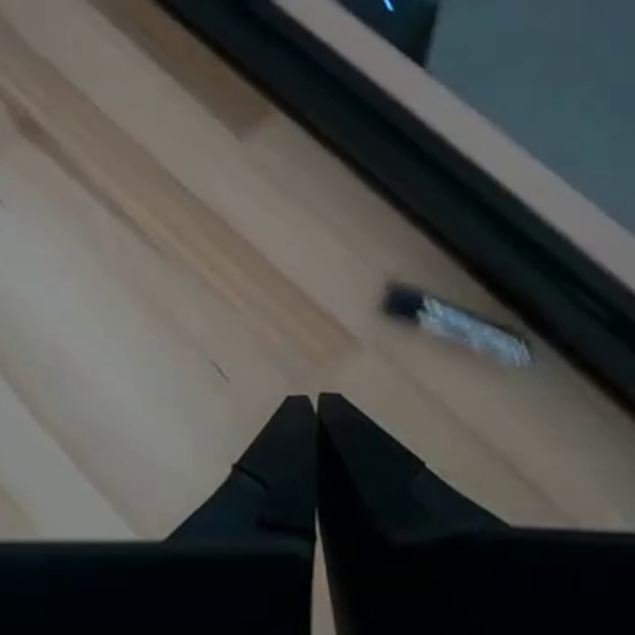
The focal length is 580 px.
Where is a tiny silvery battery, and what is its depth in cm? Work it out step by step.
Pixel: (411, 306)
Opposite edges: (387, 295), (532, 356)
Size in the image = sqrt((532 - 387)^2 + (356 - 295)^2) = 157 px
True size: about 4.6 cm
Depth = focal length * true size / size in the image = 580 * 4.6 / 157 = 17.0 cm
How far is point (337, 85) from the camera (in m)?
0.176
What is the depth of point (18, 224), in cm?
20.4
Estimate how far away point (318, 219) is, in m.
0.186
